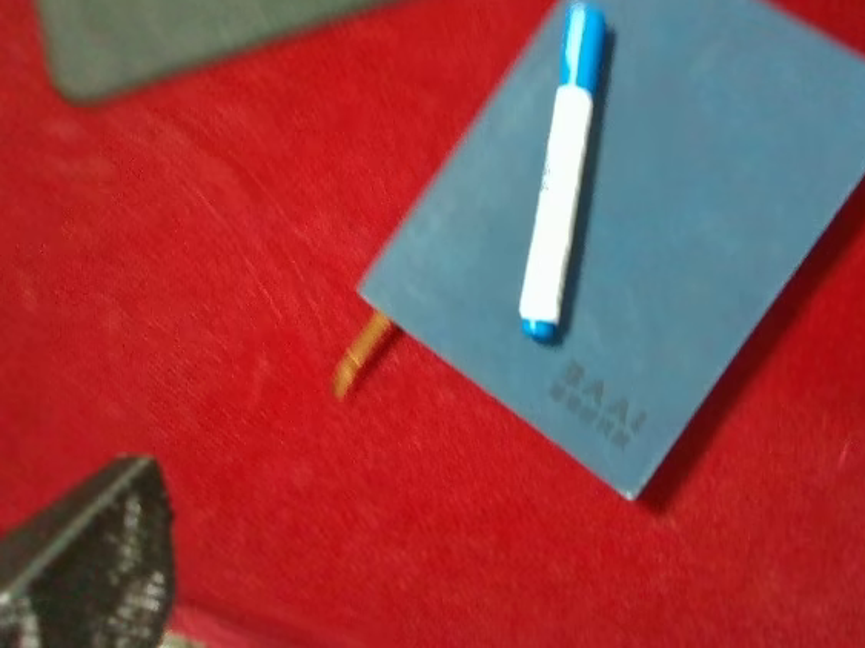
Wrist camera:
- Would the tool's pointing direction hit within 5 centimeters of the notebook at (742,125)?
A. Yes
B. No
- B
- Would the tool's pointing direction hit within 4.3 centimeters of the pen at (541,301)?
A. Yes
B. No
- B
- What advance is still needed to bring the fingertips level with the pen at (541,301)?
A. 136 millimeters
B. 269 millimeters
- B
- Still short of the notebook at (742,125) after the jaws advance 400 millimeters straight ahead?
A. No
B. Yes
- A
